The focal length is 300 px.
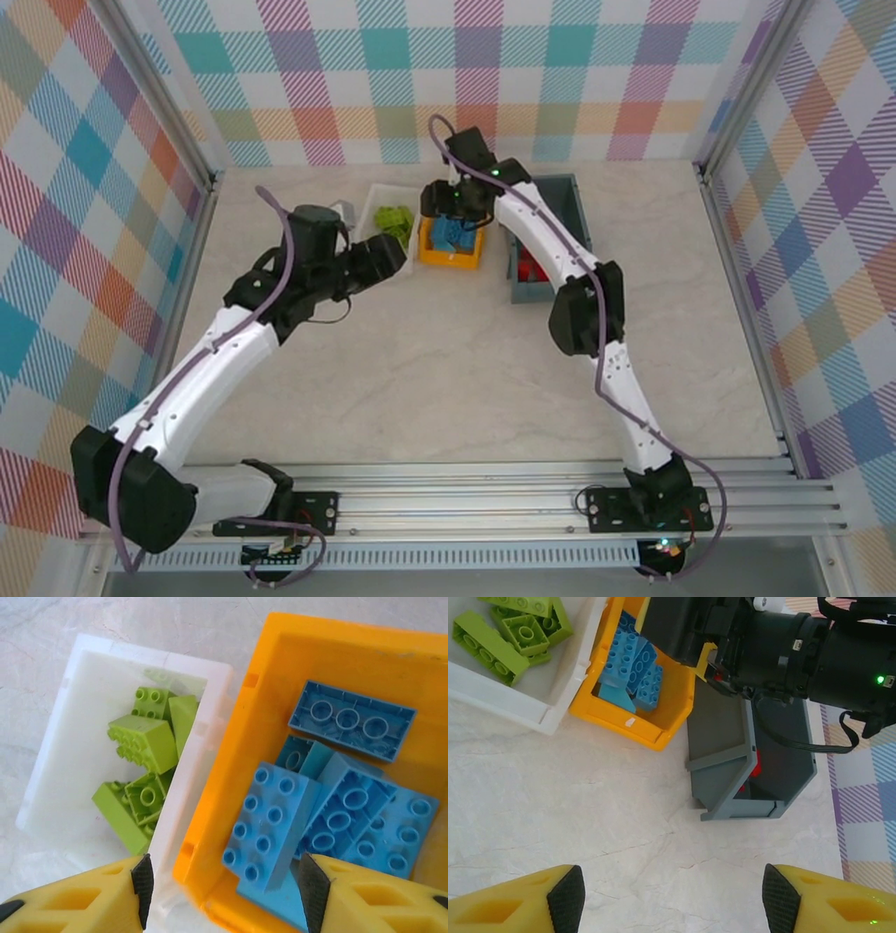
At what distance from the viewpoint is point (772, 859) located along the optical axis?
0.511m

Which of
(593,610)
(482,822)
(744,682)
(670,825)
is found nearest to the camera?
(744,682)

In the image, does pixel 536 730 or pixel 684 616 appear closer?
pixel 684 616

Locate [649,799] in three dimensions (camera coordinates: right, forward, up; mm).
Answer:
(-28, 381, -44)

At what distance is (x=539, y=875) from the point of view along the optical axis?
0.264ft

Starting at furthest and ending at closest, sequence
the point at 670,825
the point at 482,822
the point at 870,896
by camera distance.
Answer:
the point at 670,825, the point at 482,822, the point at 870,896

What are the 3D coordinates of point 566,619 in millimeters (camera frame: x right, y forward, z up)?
(-111, 316, 154)

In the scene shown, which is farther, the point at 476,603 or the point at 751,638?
the point at 476,603

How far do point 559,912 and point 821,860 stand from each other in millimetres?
652

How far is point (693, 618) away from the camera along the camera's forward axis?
21.7cm

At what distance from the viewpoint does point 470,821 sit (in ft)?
0.849

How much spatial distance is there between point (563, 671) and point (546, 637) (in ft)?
0.118

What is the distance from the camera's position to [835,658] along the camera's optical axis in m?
0.189

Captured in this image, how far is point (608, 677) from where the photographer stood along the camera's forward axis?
0.328 m

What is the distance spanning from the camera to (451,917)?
2.37 inches

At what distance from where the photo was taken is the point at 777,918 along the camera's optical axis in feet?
0.269

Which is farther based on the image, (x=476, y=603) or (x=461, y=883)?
(x=476, y=603)

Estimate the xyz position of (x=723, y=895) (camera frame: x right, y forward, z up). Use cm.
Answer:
(7.4, 42.5, -18.6)

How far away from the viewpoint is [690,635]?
217 millimetres

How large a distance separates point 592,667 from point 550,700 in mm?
59

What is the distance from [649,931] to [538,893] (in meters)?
0.317

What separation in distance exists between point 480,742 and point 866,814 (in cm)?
77.6

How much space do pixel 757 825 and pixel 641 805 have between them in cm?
23.1
